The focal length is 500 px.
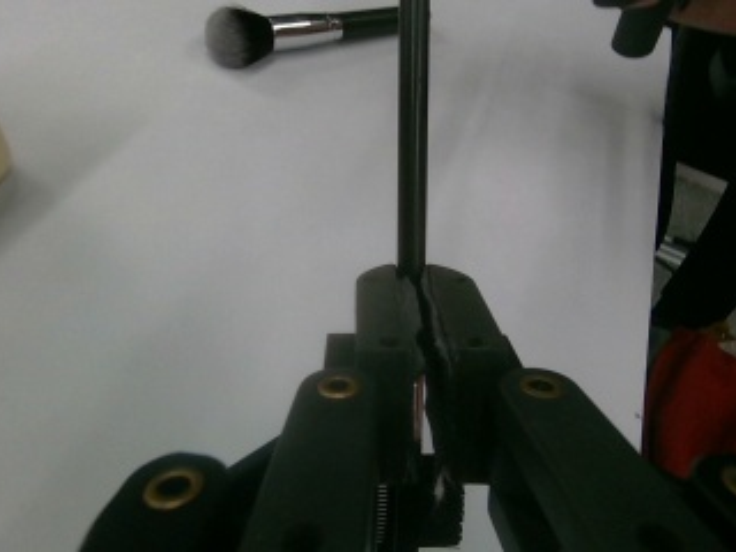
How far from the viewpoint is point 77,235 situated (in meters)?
0.208

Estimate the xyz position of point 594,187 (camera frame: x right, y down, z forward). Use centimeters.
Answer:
(13.7, -5.3, 30.1)

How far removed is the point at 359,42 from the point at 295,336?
9.14 inches

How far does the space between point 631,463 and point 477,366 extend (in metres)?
0.025

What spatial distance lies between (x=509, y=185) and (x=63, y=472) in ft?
0.814

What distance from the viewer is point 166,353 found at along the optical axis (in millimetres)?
187

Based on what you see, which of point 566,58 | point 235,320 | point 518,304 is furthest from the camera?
point 566,58

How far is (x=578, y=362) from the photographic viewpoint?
224 millimetres

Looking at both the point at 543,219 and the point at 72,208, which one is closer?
the point at 72,208

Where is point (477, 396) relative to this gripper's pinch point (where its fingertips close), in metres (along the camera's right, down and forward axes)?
(0.008, 0.011, -0.037)

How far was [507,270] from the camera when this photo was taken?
0.812 ft

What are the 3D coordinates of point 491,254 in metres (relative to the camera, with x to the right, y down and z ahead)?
(0.062, -0.011, 0.252)

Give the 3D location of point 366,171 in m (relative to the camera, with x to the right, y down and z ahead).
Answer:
(-0.001, -0.056, 0.268)

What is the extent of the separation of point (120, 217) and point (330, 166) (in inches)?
4.13

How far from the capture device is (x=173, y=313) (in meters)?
0.197

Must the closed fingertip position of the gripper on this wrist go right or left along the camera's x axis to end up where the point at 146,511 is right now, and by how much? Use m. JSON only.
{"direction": "left", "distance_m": 0.033}

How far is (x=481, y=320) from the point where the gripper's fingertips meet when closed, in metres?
0.031

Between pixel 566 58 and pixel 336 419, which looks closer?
pixel 336 419

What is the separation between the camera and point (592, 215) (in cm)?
28.6

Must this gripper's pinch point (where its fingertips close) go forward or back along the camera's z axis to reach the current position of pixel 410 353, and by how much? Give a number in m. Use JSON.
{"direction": "back", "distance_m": 0.035}

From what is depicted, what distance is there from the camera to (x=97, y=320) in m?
0.189

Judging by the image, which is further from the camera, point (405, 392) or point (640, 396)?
point (640, 396)

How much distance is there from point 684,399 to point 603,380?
0.103 meters

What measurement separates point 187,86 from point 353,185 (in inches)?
4.43

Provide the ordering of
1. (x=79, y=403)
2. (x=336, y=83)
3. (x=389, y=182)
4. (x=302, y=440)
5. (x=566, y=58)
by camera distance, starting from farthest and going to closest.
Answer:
(x=566, y=58), (x=336, y=83), (x=389, y=182), (x=79, y=403), (x=302, y=440)

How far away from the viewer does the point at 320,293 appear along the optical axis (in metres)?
0.217

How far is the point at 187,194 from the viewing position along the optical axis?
0.767ft
